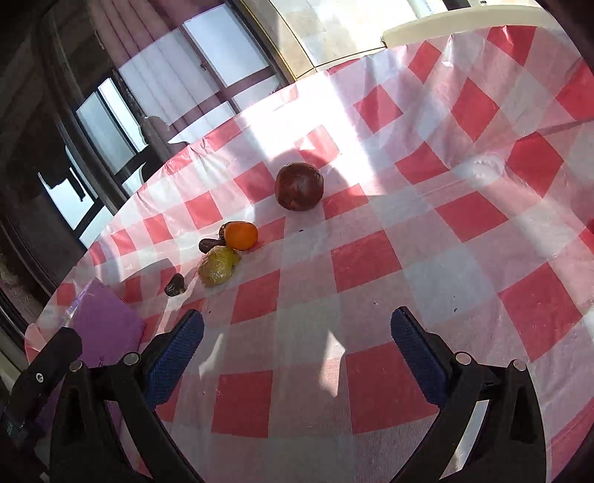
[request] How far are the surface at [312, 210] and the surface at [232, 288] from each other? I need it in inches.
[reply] Approximately 5.6 inches.
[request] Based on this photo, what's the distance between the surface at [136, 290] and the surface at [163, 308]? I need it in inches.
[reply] Approximately 5.6 inches.
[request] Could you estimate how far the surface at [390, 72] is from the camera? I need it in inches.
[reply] Approximately 9.3 inches.
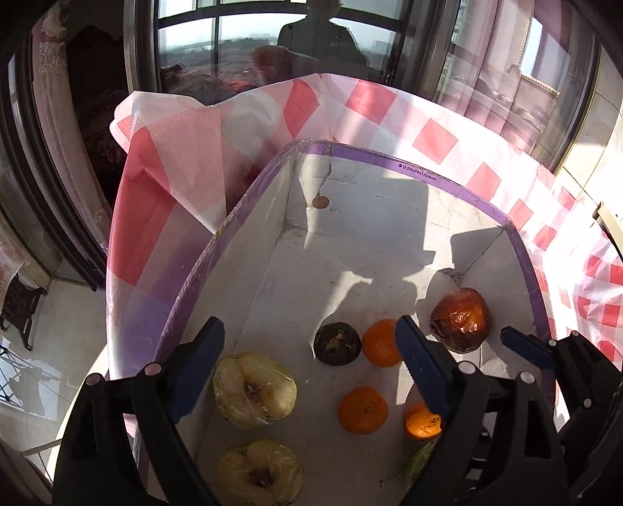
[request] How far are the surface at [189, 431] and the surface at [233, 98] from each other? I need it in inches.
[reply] Approximately 9.0 inches.
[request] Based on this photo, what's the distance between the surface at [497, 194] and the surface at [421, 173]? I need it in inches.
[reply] Approximately 9.2 inches.
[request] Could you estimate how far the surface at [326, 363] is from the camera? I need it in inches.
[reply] Approximately 7.7 inches.
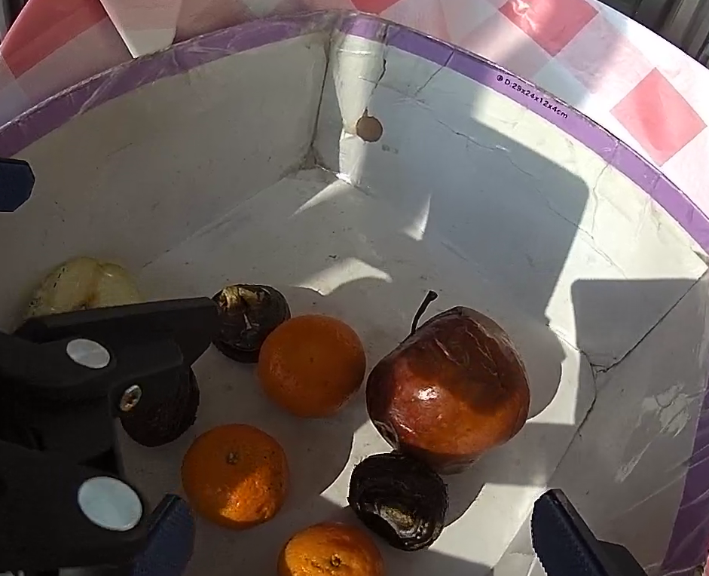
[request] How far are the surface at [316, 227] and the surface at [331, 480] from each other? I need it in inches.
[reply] Approximately 6.0 inches.
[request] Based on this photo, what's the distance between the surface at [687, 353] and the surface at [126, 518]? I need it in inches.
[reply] Approximately 7.4 inches.
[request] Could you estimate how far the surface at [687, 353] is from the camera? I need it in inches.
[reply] Approximately 5.8 inches.
